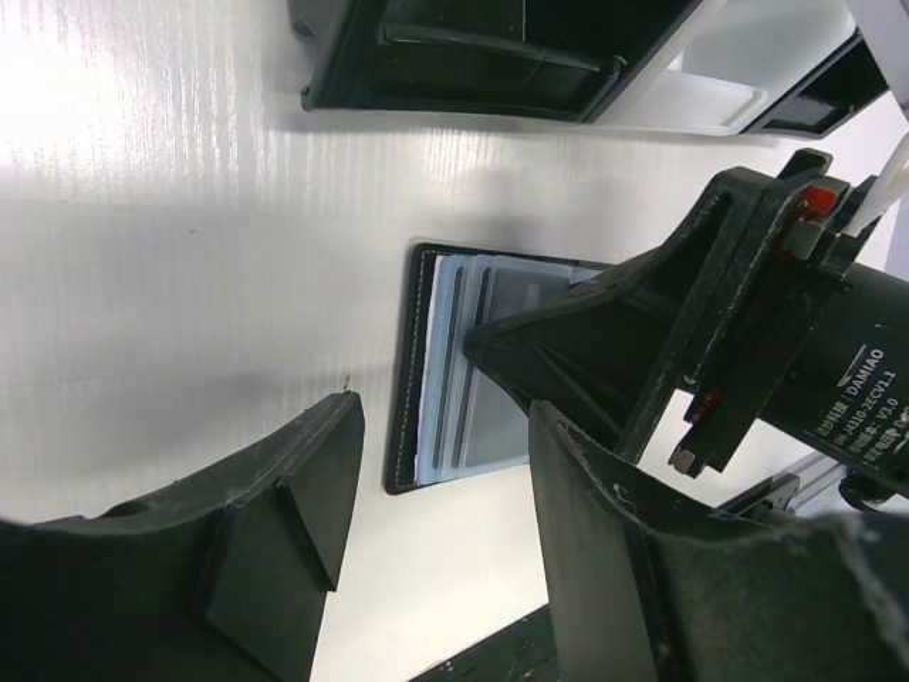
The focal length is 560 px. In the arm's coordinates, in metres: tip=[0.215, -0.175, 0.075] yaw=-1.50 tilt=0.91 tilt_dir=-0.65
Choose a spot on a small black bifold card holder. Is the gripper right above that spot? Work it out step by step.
Small black bifold card holder: at (459, 426)
Going straight down, the gripper lands at: (328, 354)
Offset right in the picture ~ 0.055 m
Offset up in the picture ~ -0.040 m
Picture right, in the arm's axes = (cos(yaw), sin(yaw)) = (cos(-1.50), sin(-1.50)) = (0.071, -0.997)
Picture up, in the arm's axes = (-sin(yaw), cos(yaw)) = (0.997, 0.071)
Move = offset right * picture right + offset up * picture up = 0.055 * (0.071, -0.997) + (-0.040) * (0.997, 0.071) = (-0.036, -0.058) m
New position = tip + move = (0.215, -0.175) + (-0.036, -0.058) = (0.179, -0.233) m
Length of the move = sqrt((-0.036)**2 + (-0.058)**2) = 0.068 m
Lined up (within 0.02 m)? 0.068 >= 0.02, so no
